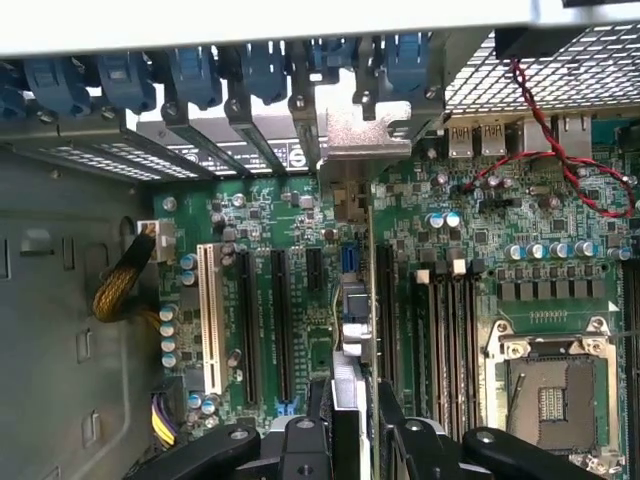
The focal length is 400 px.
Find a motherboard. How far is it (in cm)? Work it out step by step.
Location: (501, 300)
Opposite edges: (160, 278), (627, 323)
Apparent size = √((627 - 160)² + (323 - 278)²) = 469 px
Physical size ≈ 28.0 cm
Depth = focal length × physical size / apparent size = 400 × 28.0 / 469 = 23.9 cm
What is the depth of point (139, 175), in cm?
20.4
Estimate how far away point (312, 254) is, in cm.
22.7
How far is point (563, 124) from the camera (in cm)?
20.0
